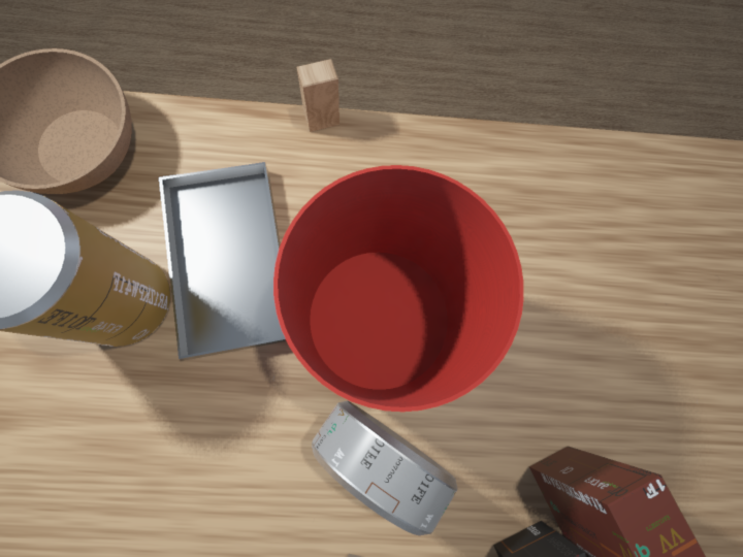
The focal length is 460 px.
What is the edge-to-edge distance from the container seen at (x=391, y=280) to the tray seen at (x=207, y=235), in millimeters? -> About 10 mm
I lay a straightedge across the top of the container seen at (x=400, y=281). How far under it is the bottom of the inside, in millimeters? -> About 130 mm
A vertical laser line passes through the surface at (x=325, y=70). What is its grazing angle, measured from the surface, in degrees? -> About 90 degrees
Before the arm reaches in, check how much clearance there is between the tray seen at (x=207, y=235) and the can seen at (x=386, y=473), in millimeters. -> About 56 mm
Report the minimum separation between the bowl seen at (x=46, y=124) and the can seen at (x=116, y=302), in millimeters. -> About 40 mm
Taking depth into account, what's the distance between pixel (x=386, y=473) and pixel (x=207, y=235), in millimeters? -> About 211 mm
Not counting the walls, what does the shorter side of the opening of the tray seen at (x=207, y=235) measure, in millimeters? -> About 73 mm
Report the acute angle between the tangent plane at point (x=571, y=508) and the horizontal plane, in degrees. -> About 90 degrees
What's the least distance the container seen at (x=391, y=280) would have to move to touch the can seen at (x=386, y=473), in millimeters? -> About 6 mm
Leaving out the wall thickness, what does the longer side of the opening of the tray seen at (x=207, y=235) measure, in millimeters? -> About 128 mm
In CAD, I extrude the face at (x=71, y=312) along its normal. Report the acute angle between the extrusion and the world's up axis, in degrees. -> About 90 degrees
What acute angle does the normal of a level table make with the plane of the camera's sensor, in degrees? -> About 77 degrees
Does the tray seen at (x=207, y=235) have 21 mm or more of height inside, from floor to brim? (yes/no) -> No
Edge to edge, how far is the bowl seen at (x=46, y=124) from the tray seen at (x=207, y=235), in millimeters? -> About 27 mm
